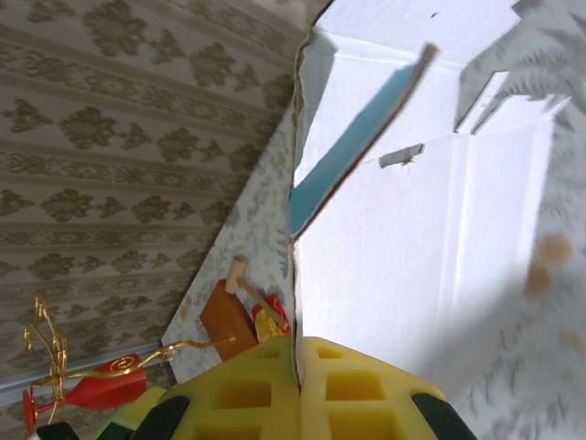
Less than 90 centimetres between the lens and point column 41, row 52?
yep
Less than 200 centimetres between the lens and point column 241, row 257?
yep
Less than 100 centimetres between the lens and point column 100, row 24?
yep
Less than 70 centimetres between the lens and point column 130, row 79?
yep
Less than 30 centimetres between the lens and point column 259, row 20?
nope
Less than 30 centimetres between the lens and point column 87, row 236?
nope
